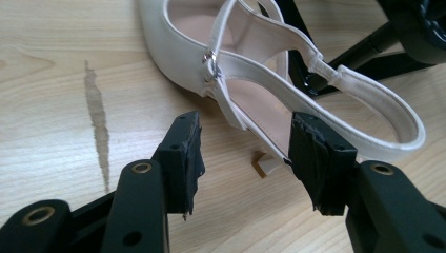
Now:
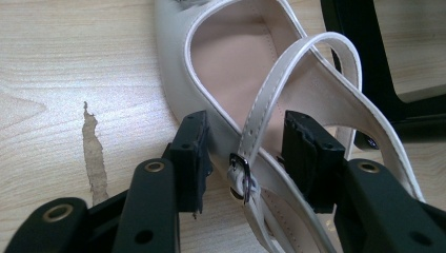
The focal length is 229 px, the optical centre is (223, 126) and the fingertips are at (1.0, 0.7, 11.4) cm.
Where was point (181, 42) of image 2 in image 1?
[160, 4]
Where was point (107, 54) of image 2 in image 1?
[102, 29]
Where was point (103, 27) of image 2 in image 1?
[98, 11]
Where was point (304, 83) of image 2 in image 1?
[249, 37]
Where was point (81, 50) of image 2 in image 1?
[82, 25]
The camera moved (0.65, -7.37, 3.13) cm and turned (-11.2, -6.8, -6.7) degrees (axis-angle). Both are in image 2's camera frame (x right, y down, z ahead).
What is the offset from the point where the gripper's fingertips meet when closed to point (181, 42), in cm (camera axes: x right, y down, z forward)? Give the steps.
Match in image 1: (160, 4)
Lens distortion: small
With the camera's turn undone = (160, 4) rotated by (11.2, 6.8, 6.7) degrees = (201, -63)
Shift in y = -63 - 42 = -105 px
Pixels from centre = -63 - 126 = -189 px
Depth = (focal length * move down - pixels from centre * move ahead) / shift = (229 * (-7.37) - (-189) * 3.13) / (-105) = (-1687.73 - (-591.57)) / (-105) = -1096.16 / (-105) = 10.4 cm
Right of the camera = (x - centre x) * depth / focal length = (181 - 223) * 10.4 / 229 = -1.9 cm
Down from the camera = (y - centre y) * depth / focal length = (42 - 126) * 10.4 / 229 = -3.8 cm
From the fingertips = (right, down, depth) - fingertips = (-1.9, -3.8, 10.4) - (1.0, 0.7, 11.4) = (-2.9, -4.5, -1.0) cm
Between the fingers? no
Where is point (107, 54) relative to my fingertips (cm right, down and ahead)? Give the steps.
Match in image 1: (102, 29)
Lens distortion: small
With the camera's turn undone = (102, 29) rotated by (11.2, 6.8, 6.7) degrees = (139, -35)
Shift in y = -35 - 54 = -89 px
Pixels from centre = -35 - 126 = -161 px
Depth = (focal length * move down - pixels from centre * move ahead) / shift = (229 * (-7.37) - (-161) * 3.13) / (-89) = (-1687.73 - (-503.93)) / (-89) = -1183.8 / (-89) = 13.3 cm
Right of the camera = (x - centre x) * depth / focal length = (107 - 223) * 13.3 / 229 = -6.7 cm
Down from the camera = (y - centre y) * depth / focal length = (54 - 126) * 13.3 / 229 = -4.2 cm
From the fingertips = (right, down, depth) - fingertips = (-6.7, -4.2, 13.3) - (1.0, 0.7, 11.4) = (-7.7, -4.9, 1.9) cm
Between the fingers? no
